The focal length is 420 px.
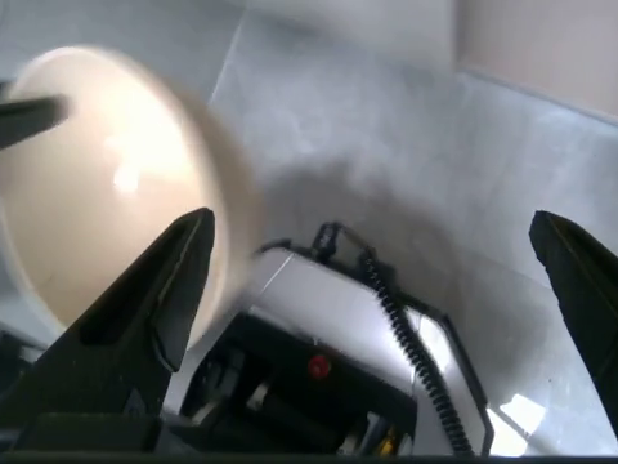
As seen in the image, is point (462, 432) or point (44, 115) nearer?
point (44, 115)

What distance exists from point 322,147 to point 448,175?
0.760 ft

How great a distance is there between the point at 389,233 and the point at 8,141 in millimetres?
598

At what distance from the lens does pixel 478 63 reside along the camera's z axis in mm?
546

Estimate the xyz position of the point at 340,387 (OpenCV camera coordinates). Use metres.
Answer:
(0.042, 0.201, 0.548)

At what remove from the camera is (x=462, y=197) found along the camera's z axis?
27.32 inches

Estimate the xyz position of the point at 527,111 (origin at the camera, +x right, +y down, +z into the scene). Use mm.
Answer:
(352, -195, 653)

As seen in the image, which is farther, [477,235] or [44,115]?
[477,235]

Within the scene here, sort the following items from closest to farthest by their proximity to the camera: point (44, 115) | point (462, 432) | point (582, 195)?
point (44, 115) < point (462, 432) < point (582, 195)

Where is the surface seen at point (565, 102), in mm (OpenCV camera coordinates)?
(332, -168, 519)

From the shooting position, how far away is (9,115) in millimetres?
214

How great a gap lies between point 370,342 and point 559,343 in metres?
0.347

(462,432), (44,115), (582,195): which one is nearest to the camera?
(44,115)

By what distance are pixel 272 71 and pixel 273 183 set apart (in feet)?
0.686

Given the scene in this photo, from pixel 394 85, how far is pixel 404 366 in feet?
1.545

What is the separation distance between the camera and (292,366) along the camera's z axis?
570 mm

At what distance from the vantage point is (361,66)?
29.26 inches

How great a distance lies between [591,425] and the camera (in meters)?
0.633

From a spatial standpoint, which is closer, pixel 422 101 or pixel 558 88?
pixel 558 88

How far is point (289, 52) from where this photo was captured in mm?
787

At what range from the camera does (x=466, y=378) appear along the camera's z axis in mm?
490

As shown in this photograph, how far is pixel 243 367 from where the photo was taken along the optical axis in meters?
0.599
